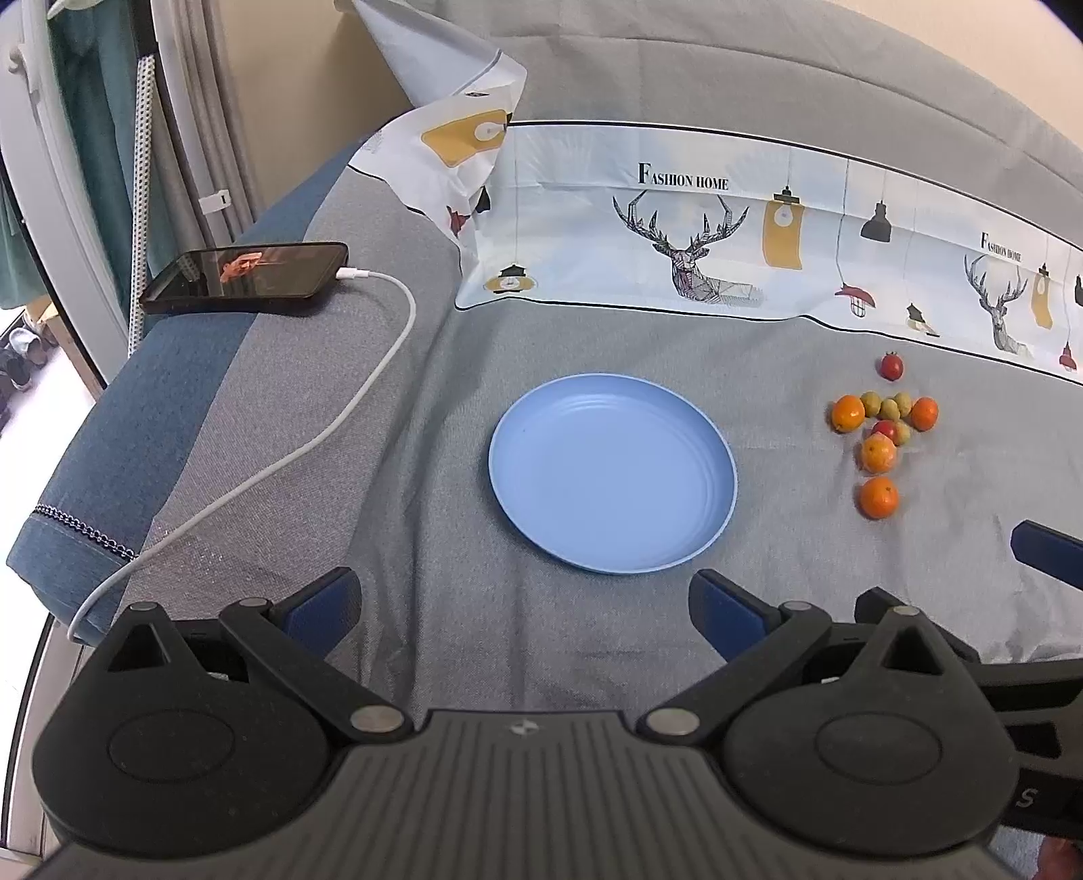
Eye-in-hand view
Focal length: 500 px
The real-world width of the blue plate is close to 19.7 cm.
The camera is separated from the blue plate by 40.2 cm.
